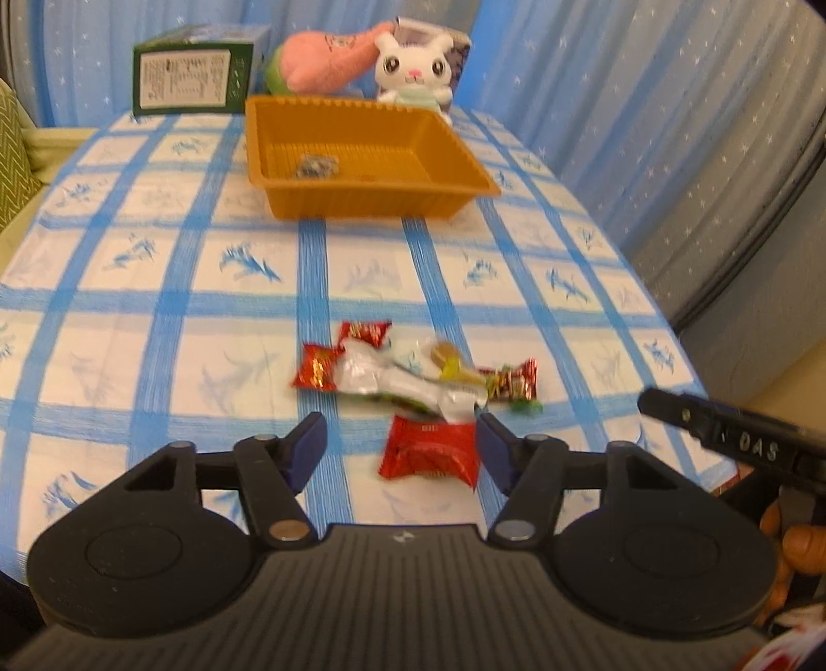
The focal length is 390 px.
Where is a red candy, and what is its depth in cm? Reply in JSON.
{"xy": [419, 448], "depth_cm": 22.9}
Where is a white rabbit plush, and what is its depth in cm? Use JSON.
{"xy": [411, 73], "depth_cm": 50.6}
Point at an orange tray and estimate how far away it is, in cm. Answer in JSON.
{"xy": [402, 164], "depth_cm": 50.1}
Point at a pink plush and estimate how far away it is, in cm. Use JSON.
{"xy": [316, 61], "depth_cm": 51.4}
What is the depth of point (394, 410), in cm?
27.3
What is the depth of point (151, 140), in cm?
40.9
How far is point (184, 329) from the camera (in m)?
0.264
